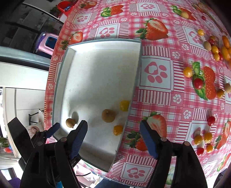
> I'd like the distance from the camera to pixel x=42, y=68.
A) 1.895 m
B) 4.039 m
C) 0.889 m
C) 0.889 m
> what depth is the tabletop near x=158, y=46 at
A) 0.151 m
B) 0.090 m
C) 0.255 m
D) 0.432 m
A) 0.151 m
> What's the camera's distance to pixel x=68, y=35?
A) 0.232 m
B) 0.341 m
A) 0.232 m
